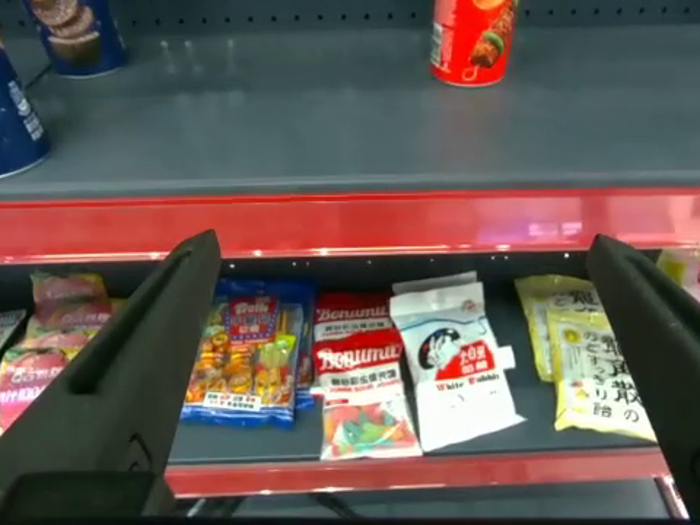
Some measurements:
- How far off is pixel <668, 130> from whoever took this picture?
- 34 centimetres
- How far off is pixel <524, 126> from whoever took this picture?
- 36 centimetres
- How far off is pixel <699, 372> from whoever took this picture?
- 8 centimetres
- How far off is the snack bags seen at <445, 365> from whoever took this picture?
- 64 centimetres
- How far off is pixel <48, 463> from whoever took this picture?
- 7 centimetres
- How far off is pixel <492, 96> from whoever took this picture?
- 39 centimetres
